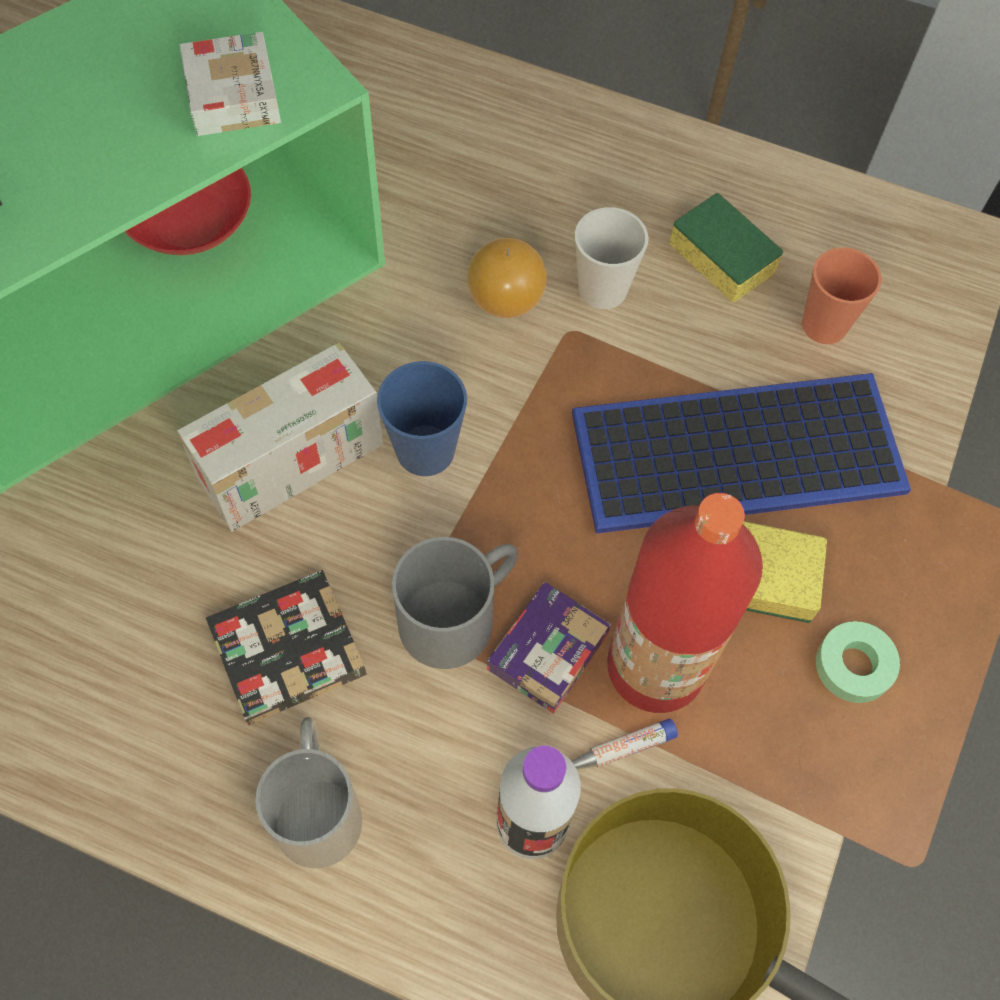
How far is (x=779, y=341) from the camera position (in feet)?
4.085

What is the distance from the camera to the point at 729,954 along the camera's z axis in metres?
0.983

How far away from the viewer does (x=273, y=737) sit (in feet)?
3.463

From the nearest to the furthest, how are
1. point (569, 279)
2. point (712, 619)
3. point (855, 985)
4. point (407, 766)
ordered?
point (712, 619) < point (407, 766) < point (569, 279) < point (855, 985)

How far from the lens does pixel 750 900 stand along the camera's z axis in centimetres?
100.2

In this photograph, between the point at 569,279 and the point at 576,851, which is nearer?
the point at 576,851

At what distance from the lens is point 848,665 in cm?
109.5

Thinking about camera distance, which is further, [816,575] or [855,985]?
[855,985]

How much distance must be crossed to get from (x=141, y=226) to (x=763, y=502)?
26.96 inches

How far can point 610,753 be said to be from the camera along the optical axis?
1.038m

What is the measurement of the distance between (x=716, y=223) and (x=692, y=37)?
5.168 ft

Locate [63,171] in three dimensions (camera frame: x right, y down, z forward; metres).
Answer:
(-0.358, -0.269, 1.012)

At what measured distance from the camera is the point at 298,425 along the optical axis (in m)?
1.077

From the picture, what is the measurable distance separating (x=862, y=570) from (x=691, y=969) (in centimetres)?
39.0

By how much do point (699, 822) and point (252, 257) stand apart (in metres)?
0.710

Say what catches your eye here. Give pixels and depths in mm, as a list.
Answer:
- cup [423, 412]: 1171 mm
- box [229, 83]: 1021 mm

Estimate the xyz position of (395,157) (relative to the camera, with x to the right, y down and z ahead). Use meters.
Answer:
(-0.113, -0.371, 1.339)

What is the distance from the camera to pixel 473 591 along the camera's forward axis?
3.652ft
